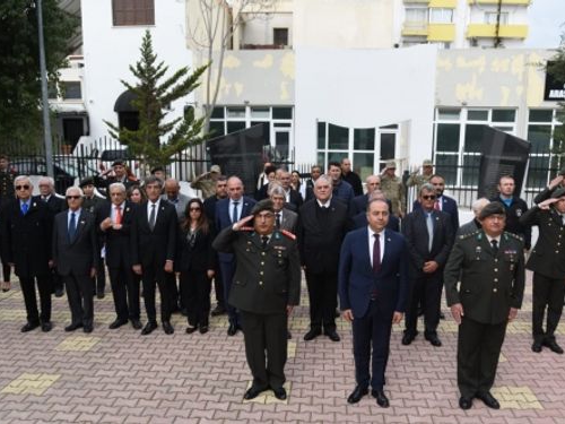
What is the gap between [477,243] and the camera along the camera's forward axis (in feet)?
14.1

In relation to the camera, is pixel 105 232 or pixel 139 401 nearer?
pixel 139 401

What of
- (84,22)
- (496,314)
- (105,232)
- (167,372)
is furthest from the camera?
(84,22)

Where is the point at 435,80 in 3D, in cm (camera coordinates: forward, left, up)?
(1814, -580, 496)

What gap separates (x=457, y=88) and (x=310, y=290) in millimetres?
14863

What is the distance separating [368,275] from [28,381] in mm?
3597

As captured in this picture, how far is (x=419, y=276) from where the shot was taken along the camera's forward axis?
5.72 metres

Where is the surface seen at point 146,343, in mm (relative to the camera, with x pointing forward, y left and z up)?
(5890, 1633, -1575)

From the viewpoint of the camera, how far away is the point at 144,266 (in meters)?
6.06

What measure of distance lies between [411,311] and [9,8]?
1008 centimetres

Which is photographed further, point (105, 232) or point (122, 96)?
point (122, 96)

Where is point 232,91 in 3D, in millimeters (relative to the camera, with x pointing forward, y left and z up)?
(19134, 1967, 4752)

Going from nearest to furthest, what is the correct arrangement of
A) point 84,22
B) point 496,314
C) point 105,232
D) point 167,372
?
point 496,314, point 167,372, point 105,232, point 84,22

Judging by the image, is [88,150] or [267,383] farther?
[88,150]

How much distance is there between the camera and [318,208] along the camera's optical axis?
5.81 metres

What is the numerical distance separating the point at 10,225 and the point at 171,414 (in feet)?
12.4

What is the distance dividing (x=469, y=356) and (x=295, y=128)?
1505cm

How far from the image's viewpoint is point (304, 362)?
5311 mm

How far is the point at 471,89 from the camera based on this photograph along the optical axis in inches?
714

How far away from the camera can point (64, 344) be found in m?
5.91

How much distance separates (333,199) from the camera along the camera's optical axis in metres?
5.85

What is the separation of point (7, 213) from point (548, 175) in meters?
10.9

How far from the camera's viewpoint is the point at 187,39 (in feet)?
63.0
